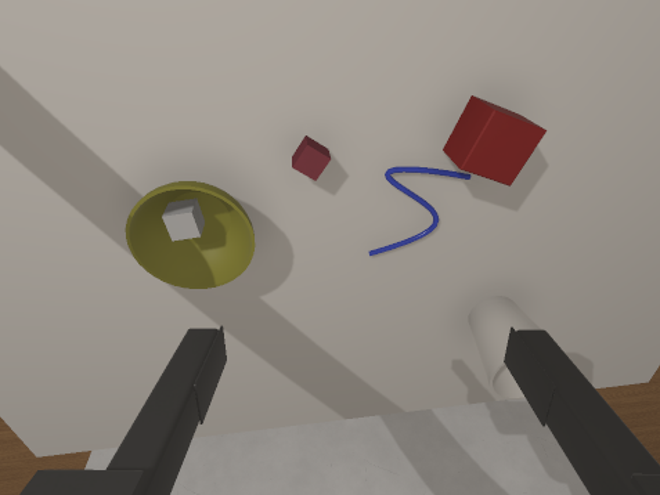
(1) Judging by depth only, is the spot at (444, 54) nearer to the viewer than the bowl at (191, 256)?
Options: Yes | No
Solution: Yes
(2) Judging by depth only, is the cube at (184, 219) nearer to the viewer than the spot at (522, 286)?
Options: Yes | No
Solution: Yes
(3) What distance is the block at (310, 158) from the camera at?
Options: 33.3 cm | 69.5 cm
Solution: 33.3 cm
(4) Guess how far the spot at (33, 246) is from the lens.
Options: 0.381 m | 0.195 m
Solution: 0.381 m
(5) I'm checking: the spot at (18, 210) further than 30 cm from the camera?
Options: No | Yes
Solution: Yes
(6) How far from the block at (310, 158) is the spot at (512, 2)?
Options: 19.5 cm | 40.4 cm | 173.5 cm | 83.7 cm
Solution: 19.5 cm
